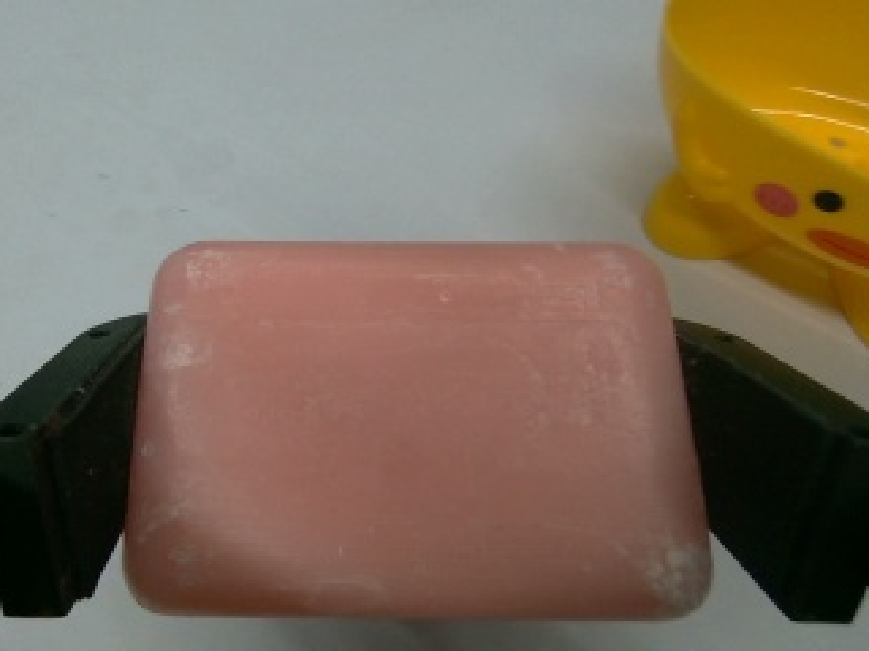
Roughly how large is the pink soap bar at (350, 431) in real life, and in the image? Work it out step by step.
Actual span ≈ 7.4 cm
Edges: (139, 431), (688, 431)
Span in pixels = 688 - 139 = 549 px
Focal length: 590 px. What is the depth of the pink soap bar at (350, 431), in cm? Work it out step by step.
Depth = focal length · actual span / span in pixels = 590 · 7.4 / 549 = 8.0 cm
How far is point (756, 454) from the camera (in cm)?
7.4
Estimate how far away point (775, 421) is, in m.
0.072
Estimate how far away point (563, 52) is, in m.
0.224
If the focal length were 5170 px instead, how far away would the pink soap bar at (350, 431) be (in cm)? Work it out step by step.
Depth = focal length · actual span / span in pixels = 5170 · 7.4 / 549 = 69.7 cm
